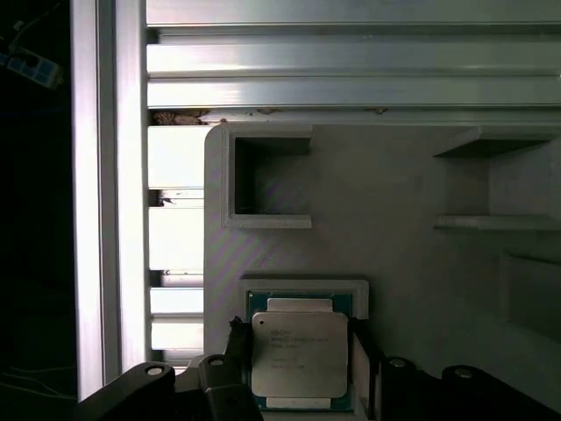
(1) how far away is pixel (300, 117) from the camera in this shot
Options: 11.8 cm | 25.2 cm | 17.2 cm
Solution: 17.2 cm
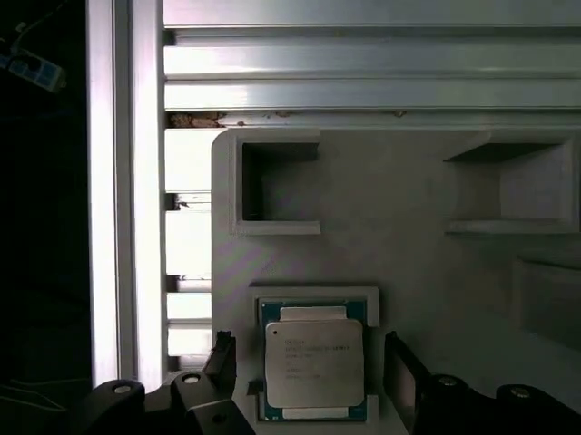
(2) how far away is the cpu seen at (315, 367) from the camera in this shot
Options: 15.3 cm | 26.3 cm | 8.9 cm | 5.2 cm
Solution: 15.3 cm
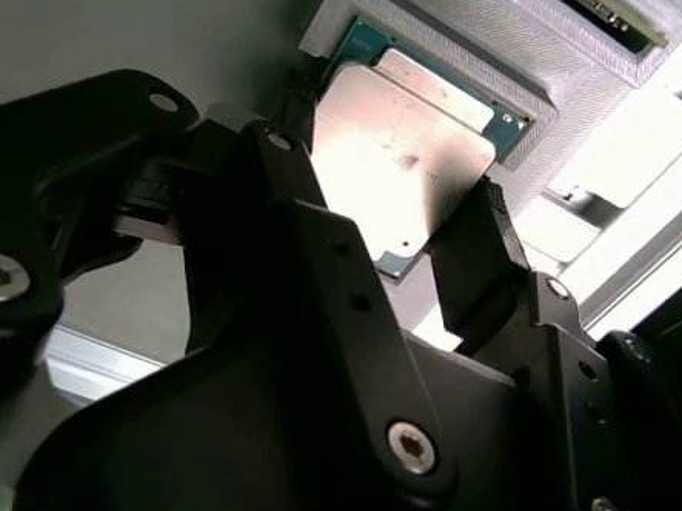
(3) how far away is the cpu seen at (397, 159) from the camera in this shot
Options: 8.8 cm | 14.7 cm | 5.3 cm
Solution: 14.7 cm
